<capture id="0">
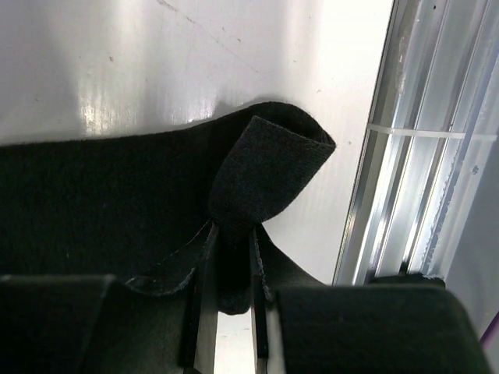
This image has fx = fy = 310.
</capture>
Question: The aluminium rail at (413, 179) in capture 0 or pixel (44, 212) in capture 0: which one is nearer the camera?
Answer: Pixel (44, 212) in capture 0

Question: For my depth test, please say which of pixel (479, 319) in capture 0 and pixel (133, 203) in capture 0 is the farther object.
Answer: Pixel (479, 319) in capture 0

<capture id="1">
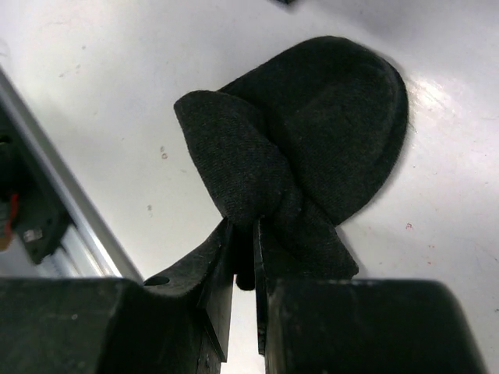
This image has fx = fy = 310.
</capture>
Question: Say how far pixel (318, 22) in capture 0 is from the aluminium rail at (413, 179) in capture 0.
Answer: Approx. 11.8 centimeters

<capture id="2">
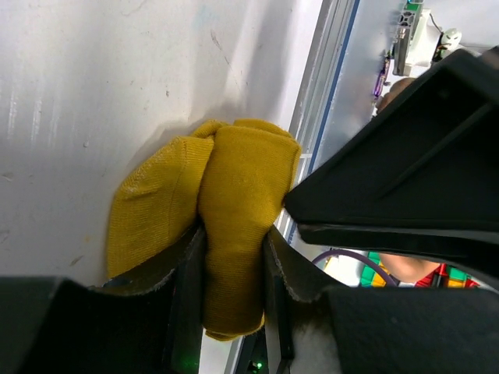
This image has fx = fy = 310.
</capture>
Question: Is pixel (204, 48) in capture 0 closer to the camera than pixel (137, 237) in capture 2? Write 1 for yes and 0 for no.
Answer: 0

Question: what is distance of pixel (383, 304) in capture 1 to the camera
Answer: Approx. 3.2 centimeters

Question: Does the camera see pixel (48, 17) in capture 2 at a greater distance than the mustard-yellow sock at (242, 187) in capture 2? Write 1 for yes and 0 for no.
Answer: 0

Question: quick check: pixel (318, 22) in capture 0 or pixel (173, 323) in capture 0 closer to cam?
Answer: Pixel (173, 323) in capture 0

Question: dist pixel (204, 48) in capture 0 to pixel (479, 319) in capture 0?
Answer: Approx. 32.0 centimeters

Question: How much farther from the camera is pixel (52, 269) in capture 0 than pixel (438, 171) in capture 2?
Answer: 3.1 centimeters

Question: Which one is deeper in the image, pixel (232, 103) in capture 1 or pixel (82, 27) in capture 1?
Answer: Pixel (82, 27) in capture 1

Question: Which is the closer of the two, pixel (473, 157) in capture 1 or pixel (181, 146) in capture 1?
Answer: Pixel (473, 157) in capture 1

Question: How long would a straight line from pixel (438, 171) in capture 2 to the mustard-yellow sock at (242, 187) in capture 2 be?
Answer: Approx. 7.3 centimeters

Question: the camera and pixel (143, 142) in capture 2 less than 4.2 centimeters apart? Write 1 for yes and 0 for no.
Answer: 0

